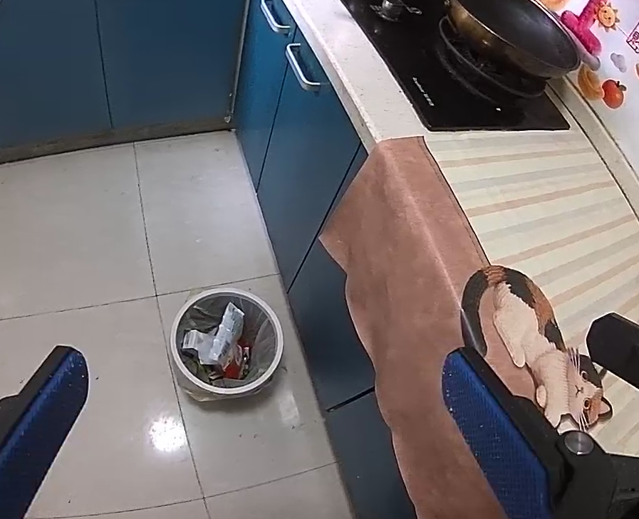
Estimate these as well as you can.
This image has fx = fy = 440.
### Is the round white trash bin at pixel (227,341) nearer than 2 m to the camera or not? Reply YES or NO.
YES

### In this photo, does the striped cat mat at pixel (537,202) lie less than 0.9 m from the point the shot was taken from? Reply YES or NO.
YES

### Of the two, point (504,320) and point (157,39), which is closest to the camera?
Point (504,320)

### So which is further, point (228,153) or point (447,107)?
Point (228,153)

### In this image, is point (5,506) over 0.03 m away from the camera? Reply YES or NO.
YES

### At what distance from the camera does point (362,222) appear in metres?
0.663 m

### Compute the depth of point (334,229) in camera coordinates. (in metres)
0.741 m

